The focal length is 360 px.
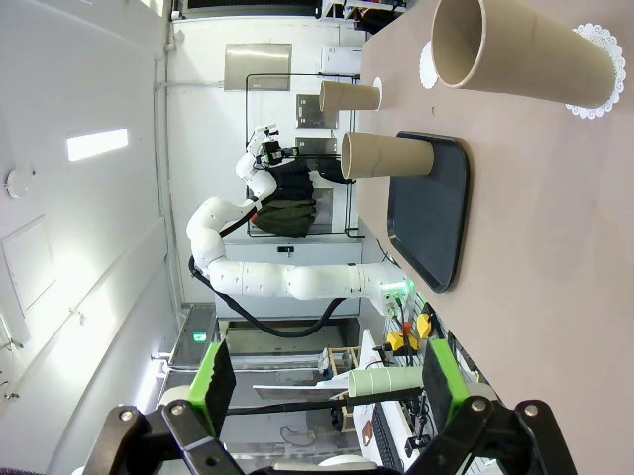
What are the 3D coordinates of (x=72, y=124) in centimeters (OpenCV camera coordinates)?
(-167.5, -85.6, 193.2)

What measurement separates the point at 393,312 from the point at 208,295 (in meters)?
4.423

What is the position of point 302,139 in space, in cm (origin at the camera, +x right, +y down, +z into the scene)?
(-19.6, -137.3, 430.1)

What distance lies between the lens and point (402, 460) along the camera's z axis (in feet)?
3.126

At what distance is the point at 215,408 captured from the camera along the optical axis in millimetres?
111

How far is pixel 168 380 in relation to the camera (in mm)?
3817

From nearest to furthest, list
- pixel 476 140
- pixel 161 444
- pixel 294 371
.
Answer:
pixel 161 444 < pixel 476 140 < pixel 294 371

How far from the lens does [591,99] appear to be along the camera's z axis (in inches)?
9.06

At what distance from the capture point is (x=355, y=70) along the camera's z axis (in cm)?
396.7

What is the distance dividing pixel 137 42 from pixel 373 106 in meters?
2.995

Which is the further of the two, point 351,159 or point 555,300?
point 351,159

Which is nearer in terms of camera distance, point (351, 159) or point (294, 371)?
point (351, 159)

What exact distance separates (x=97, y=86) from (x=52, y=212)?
1.077 m

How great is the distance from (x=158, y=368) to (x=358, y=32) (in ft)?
15.579

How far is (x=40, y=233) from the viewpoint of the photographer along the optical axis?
5.499ft

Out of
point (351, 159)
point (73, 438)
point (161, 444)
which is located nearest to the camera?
point (161, 444)

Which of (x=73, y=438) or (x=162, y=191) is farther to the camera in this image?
(x=162, y=191)

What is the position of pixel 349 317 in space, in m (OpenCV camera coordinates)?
(0.464, 1.020, 5.320)

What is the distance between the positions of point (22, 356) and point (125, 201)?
6.230 ft

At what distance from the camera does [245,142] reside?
13.776 feet

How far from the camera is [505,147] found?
40.2 centimetres

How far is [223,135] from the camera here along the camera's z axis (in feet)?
13.524

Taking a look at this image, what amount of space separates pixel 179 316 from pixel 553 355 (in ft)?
17.024
